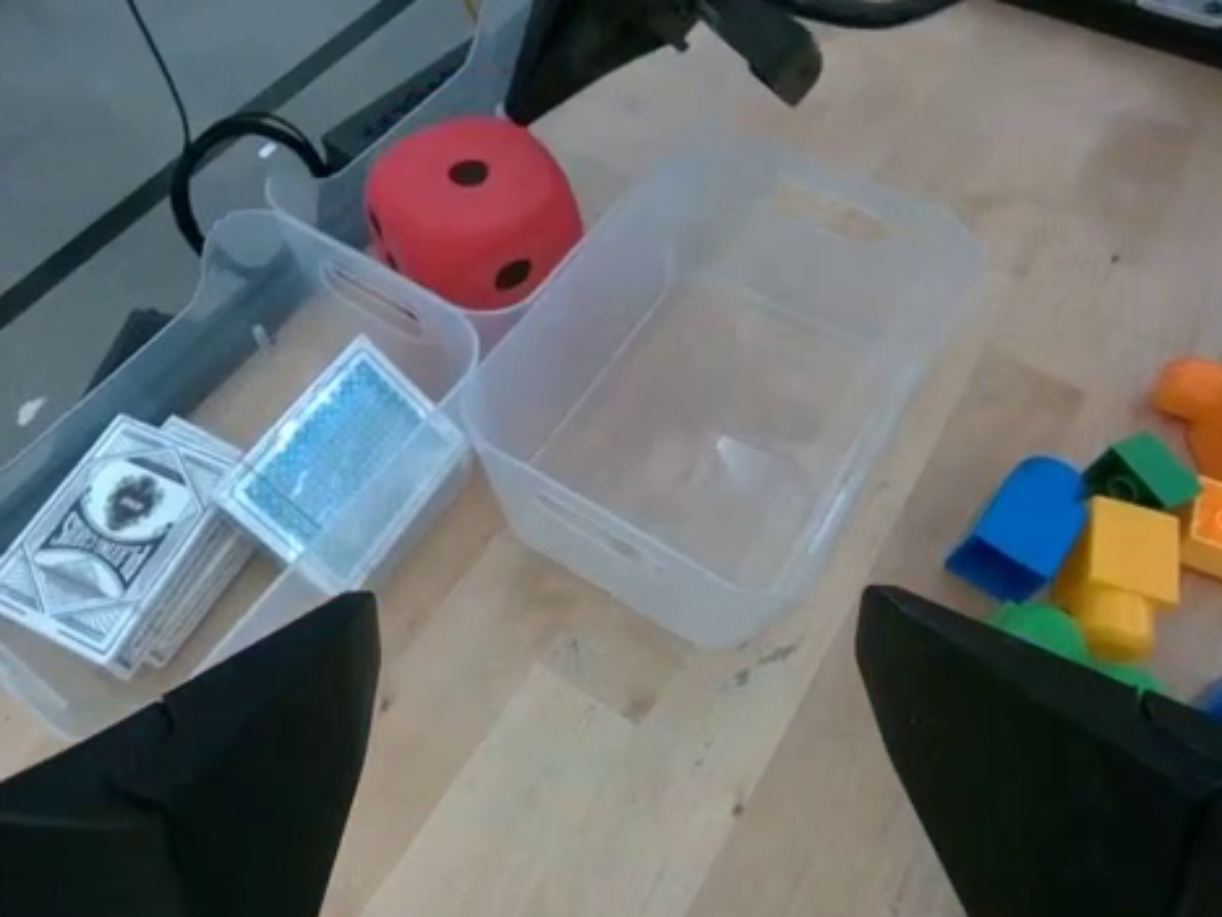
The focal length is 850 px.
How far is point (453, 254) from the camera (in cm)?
34.3
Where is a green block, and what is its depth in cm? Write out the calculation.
Position in the image: (1134, 474)
Opposite edges: (1123, 500), (1171, 452)
Apparent size = √((1171 - 1123)² + (500 - 452)²) = 68 px
Physical size ≈ 2.8 cm
Distance from the camera = focal length × physical size / apparent size = 850 × 2.8 / 68 = 35.0 cm
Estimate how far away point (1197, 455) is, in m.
0.37
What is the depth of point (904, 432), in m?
0.39
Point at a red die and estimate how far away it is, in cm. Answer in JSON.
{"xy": [471, 210], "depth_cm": 35.1}
